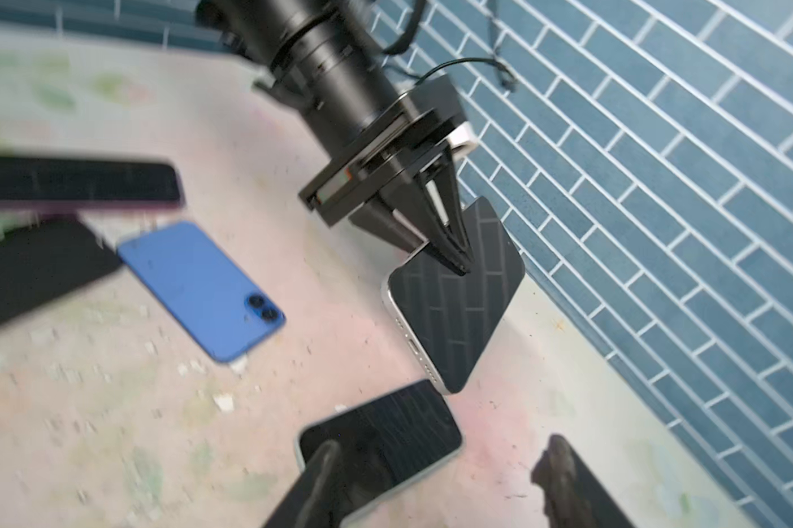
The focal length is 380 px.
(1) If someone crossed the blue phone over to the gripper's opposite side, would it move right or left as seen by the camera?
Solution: right
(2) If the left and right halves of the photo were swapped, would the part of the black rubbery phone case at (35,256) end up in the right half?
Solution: yes
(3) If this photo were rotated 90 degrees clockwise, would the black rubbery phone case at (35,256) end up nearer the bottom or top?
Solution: top
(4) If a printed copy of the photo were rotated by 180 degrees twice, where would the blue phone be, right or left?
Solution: left
